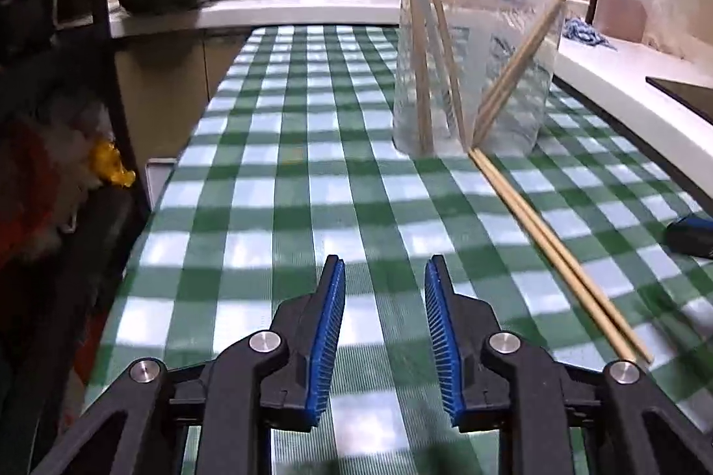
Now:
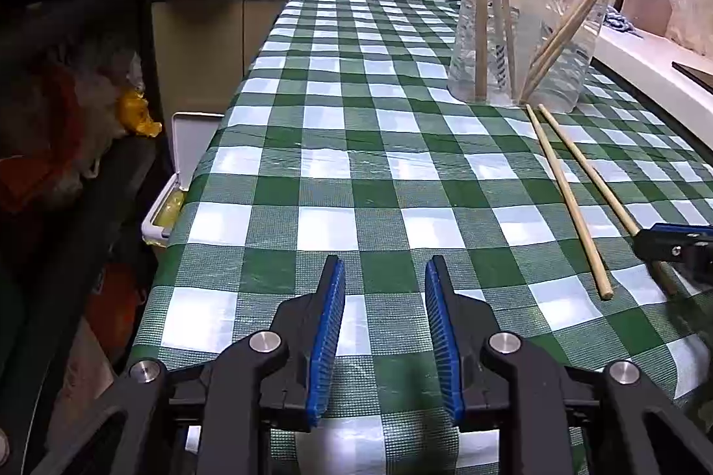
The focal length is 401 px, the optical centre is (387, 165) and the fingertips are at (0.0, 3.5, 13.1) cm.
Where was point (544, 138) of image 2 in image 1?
[494, 191]
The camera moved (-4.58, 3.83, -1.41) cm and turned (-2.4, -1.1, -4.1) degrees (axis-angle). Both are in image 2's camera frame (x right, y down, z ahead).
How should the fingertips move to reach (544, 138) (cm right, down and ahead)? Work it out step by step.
Same point in image 1: (494, 191)
Lens distortion: too large to triangulate
Estimated depth ~ 32.7 cm
Right of the camera ~ 13.6 cm
Down from the camera ~ -2.4 cm
From the fingertips = (right, down, depth) - fingertips = (13.6, -2.4, 32.7) - (0.0, 3.5, 13.1) = (13.6, -5.9, 19.6) cm
Would the fingertips close on that exact spot? no
